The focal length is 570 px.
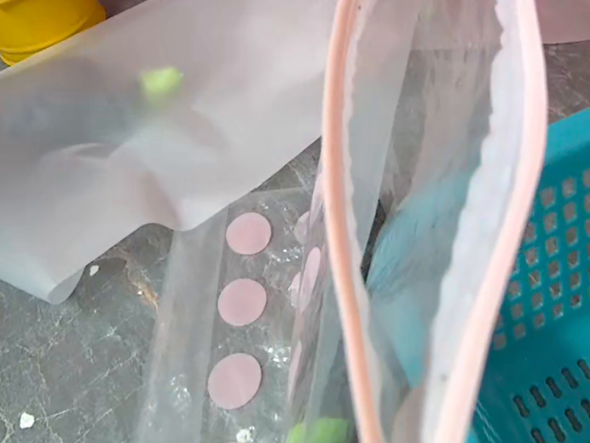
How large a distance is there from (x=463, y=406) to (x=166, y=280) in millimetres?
316

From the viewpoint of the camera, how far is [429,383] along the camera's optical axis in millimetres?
77

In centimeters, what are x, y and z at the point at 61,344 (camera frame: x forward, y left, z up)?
(36.7, 12.4, -5.8)

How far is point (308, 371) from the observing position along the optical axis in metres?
0.320

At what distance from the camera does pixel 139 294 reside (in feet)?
1.219

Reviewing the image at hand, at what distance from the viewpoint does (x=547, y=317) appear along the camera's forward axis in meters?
0.279

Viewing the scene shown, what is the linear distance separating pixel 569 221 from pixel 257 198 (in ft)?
0.667

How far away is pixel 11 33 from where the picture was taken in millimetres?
501

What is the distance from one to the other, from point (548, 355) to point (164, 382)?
197mm

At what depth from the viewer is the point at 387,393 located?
0.269ft

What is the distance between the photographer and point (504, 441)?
271mm

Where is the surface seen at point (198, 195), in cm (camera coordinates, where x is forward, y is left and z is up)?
(39.6, 6.0, 1.9)

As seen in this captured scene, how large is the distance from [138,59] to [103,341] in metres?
0.207

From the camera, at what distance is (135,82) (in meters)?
0.453

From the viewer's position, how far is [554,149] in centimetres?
22.4

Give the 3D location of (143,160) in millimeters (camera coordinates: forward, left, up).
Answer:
(423, 101, 43)
